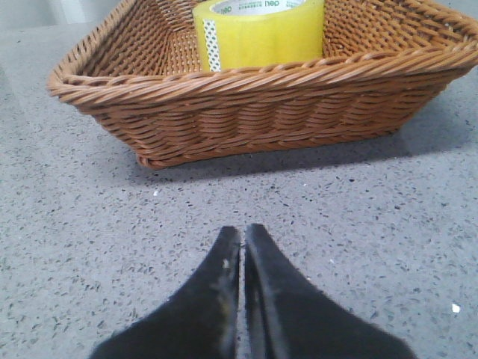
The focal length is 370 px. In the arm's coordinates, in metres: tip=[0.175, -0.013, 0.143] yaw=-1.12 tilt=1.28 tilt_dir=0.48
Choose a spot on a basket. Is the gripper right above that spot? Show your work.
Basket: pixel (393, 52)
Where the gripper would land: (242, 338)
Error right in the image ≈ 0.077 m
Error up in the image ≈ 0.107 m
Image right, in the arm's axes = (cos(yaw), sin(yaw)) = (cos(-1.12), sin(-1.12)) = (0.436, -0.900)
Image up, in the arm's axes = (-sin(yaw), cos(yaw)) = (0.900, 0.436)
Move = error right * image right + error up * image up = 0.077 * (0.436, -0.900) + 0.107 * (0.900, 0.436) = (0.130, -0.023) m
Goal = tip + move = (0.175, -0.013) + (0.130, -0.023) = (0.305, -0.036) m
Distance to move = sqrt(0.130^2 + (-0.023)^2) = 0.132 m
Lined up (within 0.02 m)? 0.132 >= 0.02, so no
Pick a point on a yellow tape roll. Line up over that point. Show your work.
Yellow tape roll: pixel (241, 33)
Where the gripper would land: (242, 338)
Error right in the image ≈ 0.002 m
Error up in the image ≈ 0.204 m
Image right, in the arm's axes = (cos(yaw), sin(yaw)) = (cos(-1.12), sin(-1.12)) = (0.436, -0.900)
Image up, in the arm's axes = (-sin(yaw), cos(yaw)) = (0.900, 0.436)
Move = error right * image right + error up * image up = 0.002 * (0.436, -0.900) + 0.204 * (0.900, 0.436) = (0.184, 0.087) m
Goal = tip + move = (0.175, -0.013) + (0.184, 0.087) = (0.359, 0.074) m
Distance to move = sqrt(0.184^2 + 0.087^2) = 0.204 m
Lined up to begin with (within 0.02 m)? 0.204 >= 0.02, so no
